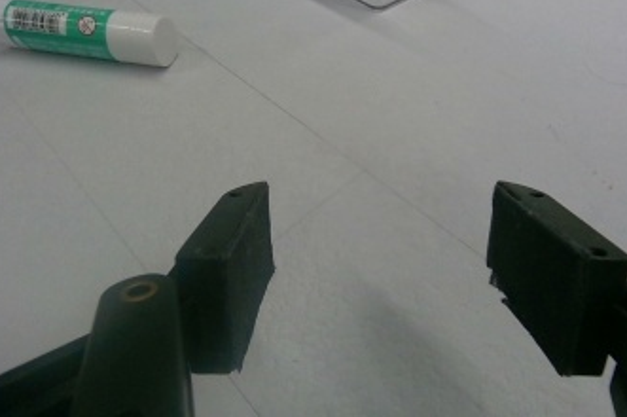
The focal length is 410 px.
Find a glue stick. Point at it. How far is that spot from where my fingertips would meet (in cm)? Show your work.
Where the fingertips would meet: pixel (376, 221), depth ≈ 11.2 cm
Glue stick: pixel (27, 23), depth ≈ 20.9 cm
Ahead = object depth - fingertip depth = 20.9 - 11.2 = 9.7 cm
Right of the fingertips ≈ -17.1 cm
Down from the fingertips ≈ -9.4 cm
Straight-line distance = √(ahead² + right² + down²) = √(9.7² + (-17.1)² + (-9.4)²) = 21.8 cm
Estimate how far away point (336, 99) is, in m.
0.211
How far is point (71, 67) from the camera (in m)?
0.221
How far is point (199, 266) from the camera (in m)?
0.069
